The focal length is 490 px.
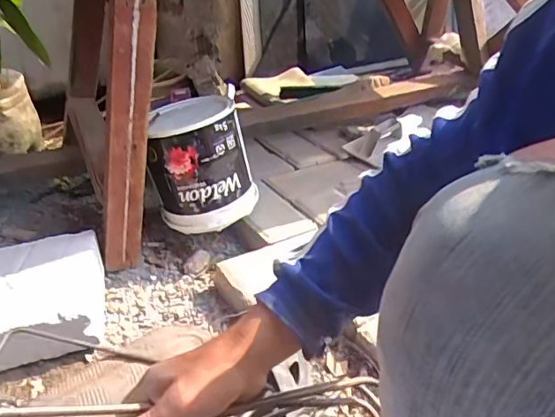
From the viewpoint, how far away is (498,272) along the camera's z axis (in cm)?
15.2

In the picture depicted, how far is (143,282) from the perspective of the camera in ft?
2.626

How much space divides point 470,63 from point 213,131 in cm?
98.3

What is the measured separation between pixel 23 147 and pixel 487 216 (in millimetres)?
1138

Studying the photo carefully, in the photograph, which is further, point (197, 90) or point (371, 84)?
point (197, 90)

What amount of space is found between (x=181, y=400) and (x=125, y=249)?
51.0 cm

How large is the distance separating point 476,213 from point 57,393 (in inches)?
21.85

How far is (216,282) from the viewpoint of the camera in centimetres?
80.9

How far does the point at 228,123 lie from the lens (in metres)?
0.804

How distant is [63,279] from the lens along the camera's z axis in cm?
71.2

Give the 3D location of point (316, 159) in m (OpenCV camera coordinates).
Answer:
(0.088, -0.113, 1.137)

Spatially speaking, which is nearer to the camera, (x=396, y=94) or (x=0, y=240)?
(x=0, y=240)

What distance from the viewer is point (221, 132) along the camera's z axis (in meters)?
0.775

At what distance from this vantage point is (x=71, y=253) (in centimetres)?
71.9

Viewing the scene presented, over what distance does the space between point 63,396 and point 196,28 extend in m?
1.190

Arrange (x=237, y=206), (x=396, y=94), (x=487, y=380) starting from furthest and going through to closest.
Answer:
(x=396, y=94), (x=237, y=206), (x=487, y=380)

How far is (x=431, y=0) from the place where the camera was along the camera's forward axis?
1.569 metres

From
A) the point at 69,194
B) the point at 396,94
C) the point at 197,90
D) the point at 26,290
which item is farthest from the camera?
the point at 197,90

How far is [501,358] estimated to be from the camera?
14.7 cm

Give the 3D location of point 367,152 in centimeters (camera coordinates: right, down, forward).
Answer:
(20.5, -12.8, 114.1)

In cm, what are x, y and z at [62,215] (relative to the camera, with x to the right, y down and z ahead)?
(-43.4, 1.3, 96.3)

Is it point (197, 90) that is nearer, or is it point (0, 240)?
point (0, 240)

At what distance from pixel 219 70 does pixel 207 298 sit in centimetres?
90.2
